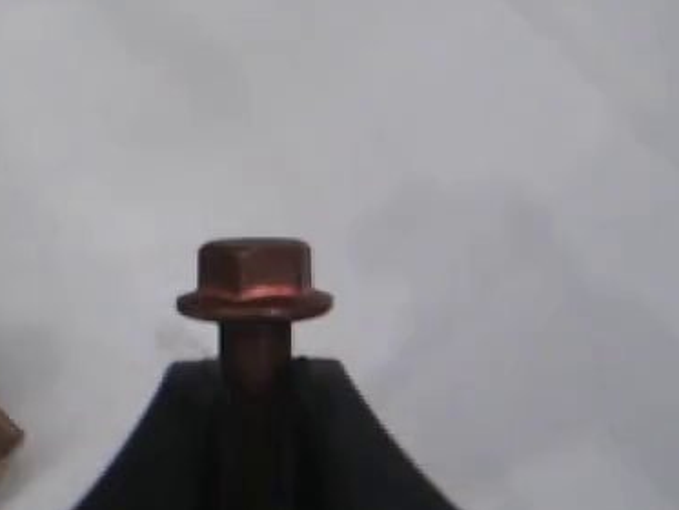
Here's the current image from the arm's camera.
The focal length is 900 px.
**Estimate the camera's range to the bolt @ (253,290). Reply in plain English.**
That's 10.4 centimetres.

**Estimate the camera's range to the spot at (2,141). Reply in plain English.**
That's 42.5 centimetres.

**Estimate the camera's range to the spot at (625,204). Reply in plain English.**
That's 61.9 centimetres.

**Estimate the camera's range to the spot at (135,323). Reply in plain English.**
That's 41.2 centimetres.

**Estimate the camera's range to the spot at (295,489). Reply in plain English.**
That's 10.5 centimetres.

**Estimate the camera's range to the spot at (667,321). Reply in plain English.**
That's 57.8 centimetres.

